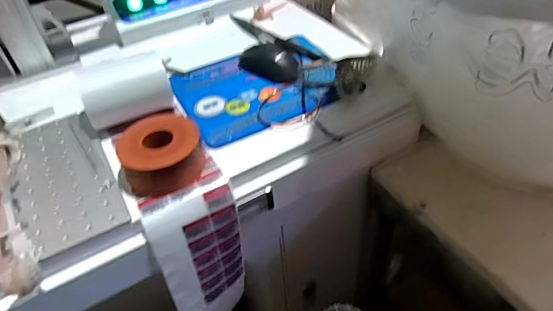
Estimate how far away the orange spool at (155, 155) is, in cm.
50.4
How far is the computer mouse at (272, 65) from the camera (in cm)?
65.5
